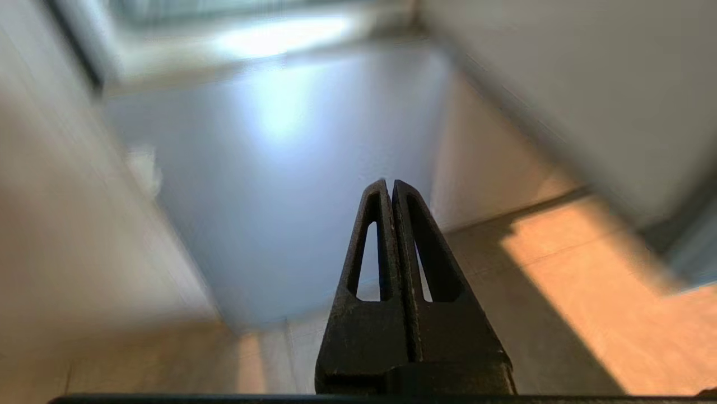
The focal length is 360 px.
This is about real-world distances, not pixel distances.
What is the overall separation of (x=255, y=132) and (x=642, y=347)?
1179 millimetres

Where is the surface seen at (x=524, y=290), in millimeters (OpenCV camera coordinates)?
(527, 292, 1158)

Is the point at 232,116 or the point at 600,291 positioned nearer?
the point at 232,116

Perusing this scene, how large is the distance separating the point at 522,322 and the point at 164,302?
3.372 feet

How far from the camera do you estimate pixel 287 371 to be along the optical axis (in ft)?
3.323

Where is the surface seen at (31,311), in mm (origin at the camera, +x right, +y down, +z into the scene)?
(-772, 266, 856)

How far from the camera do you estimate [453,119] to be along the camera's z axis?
0.885 m

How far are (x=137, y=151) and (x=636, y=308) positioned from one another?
137.5 cm

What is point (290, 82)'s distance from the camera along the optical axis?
24.60 inches

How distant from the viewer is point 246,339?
1080 millimetres

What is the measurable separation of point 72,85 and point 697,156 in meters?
0.827

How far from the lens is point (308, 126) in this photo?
693 millimetres

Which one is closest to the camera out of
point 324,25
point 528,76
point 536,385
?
point 528,76

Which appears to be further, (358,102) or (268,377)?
(268,377)

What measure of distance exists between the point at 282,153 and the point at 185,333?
0.732m

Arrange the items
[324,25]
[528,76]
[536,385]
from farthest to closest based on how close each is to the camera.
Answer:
[536,385] → [324,25] → [528,76]

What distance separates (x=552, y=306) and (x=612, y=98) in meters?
0.916

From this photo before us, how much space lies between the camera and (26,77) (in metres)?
0.563

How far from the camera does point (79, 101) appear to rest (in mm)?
610

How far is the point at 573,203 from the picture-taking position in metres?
1.392

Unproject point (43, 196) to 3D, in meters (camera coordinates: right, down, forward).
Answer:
(-0.599, -0.004, 0.691)

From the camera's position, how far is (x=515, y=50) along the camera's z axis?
0.474 metres

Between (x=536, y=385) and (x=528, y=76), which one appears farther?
(x=536, y=385)
